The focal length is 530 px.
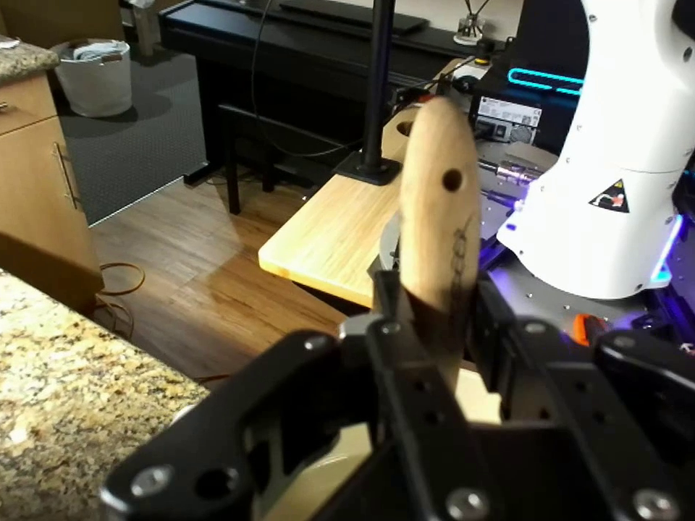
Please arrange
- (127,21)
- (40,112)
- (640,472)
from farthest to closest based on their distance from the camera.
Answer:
(127,21), (40,112), (640,472)

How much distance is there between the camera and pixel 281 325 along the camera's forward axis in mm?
1783

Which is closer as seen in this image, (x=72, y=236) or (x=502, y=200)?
(x=502, y=200)

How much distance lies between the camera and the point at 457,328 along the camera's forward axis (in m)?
0.157

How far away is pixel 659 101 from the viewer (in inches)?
17.89

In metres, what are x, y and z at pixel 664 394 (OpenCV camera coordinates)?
(0.065, 0.027, 0.109)

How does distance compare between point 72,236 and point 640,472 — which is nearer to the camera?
point 640,472

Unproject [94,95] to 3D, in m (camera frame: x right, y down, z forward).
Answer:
(-1.345, -0.880, 2.807)

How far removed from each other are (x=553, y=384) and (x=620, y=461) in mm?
22

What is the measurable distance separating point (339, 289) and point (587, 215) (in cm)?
26.8

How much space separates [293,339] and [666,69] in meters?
0.462

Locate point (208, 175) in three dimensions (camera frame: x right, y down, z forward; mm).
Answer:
(-659, -402, 2500)

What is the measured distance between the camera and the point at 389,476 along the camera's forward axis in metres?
0.085

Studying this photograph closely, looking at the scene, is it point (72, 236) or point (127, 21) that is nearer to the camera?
point (72, 236)

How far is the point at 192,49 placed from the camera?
6.607 feet

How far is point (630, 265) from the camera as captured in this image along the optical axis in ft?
1.778

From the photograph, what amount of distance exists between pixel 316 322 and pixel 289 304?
0.129 meters

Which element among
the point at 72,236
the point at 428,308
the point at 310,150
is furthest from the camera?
the point at 310,150

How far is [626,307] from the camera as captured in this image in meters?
0.580

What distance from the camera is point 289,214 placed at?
230.3 cm

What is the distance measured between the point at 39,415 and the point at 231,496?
1.601ft

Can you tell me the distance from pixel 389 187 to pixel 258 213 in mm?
1577

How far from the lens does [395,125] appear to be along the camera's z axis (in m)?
0.950
